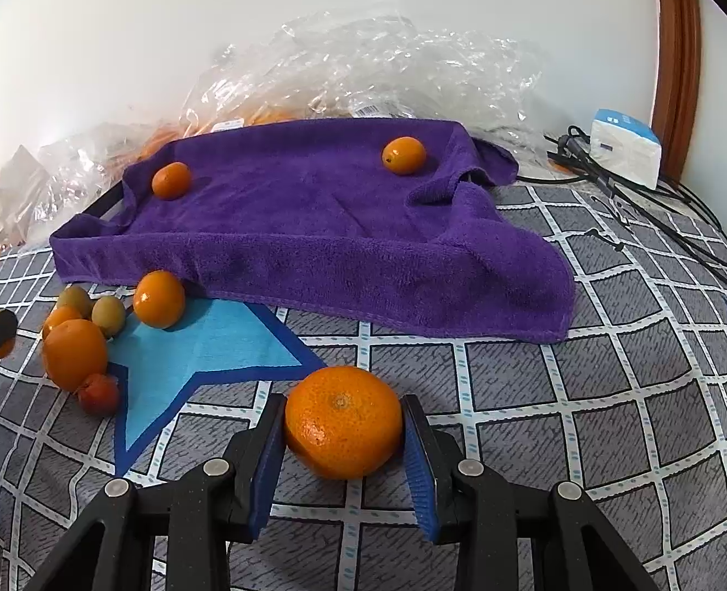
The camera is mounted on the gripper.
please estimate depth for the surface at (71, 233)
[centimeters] around 21.0 cm
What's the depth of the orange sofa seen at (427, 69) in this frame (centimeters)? not in the image
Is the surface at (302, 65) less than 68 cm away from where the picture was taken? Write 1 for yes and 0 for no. 1
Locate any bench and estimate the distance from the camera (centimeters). not in this picture
